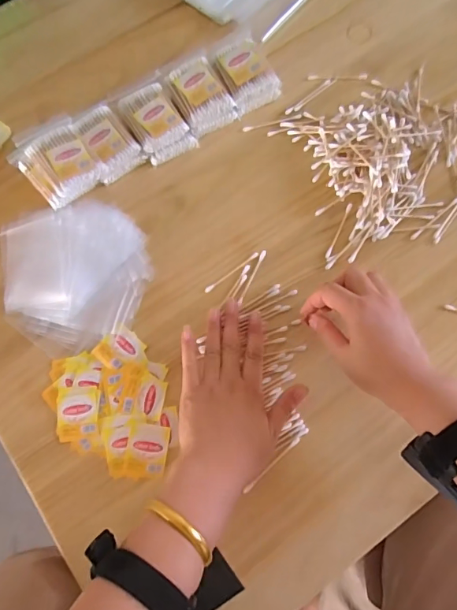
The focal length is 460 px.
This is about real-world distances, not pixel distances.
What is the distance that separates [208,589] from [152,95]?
511 millimetres

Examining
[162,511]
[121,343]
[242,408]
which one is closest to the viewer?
[162,511]

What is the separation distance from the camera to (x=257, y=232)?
50.8cm

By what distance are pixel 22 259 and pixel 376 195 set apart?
38.6 centimetres

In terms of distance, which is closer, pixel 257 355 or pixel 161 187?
pixel 257 355

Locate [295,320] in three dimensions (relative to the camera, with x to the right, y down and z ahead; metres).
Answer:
(0.071, 0.016, 0.481)

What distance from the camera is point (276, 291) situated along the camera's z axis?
1.606ft

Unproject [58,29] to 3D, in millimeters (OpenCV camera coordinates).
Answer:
(-220, -357, 594)

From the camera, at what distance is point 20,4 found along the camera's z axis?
23.56 inches

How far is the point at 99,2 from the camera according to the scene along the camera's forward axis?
59.6 centimetres

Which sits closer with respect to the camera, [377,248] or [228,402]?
[228,402]

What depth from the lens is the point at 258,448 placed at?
396 millimetres

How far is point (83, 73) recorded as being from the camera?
0.578m

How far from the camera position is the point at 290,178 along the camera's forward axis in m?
0.518

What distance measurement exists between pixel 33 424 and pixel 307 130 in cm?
43.9

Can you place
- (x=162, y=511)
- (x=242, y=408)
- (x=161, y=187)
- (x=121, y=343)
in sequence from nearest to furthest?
1. (x=162, y=511)
2. (x=242, y=408)
3. (x=121, y=343)
4. (x=161, y=187)

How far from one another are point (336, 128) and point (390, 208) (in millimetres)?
110

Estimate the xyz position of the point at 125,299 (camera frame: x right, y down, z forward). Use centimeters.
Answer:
(-10.9, -0.6, 48.7)

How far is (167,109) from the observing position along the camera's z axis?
0.513 metres

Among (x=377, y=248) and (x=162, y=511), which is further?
(x=377, y=248)

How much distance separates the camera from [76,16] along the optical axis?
0.594 m

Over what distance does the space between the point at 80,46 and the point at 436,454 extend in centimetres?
61.3

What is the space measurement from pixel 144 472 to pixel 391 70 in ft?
1.786
